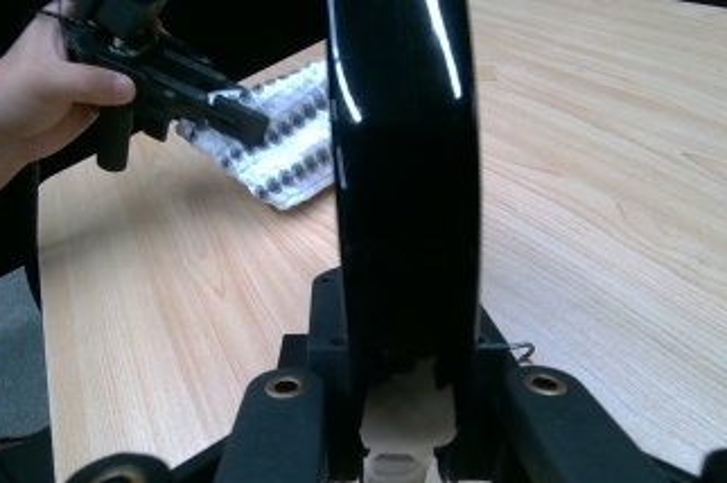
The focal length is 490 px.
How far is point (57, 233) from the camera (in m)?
0.44
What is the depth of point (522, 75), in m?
0.42
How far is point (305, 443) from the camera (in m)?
0.06
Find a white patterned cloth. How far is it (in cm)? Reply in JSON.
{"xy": [281, 168], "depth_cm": 35.3}
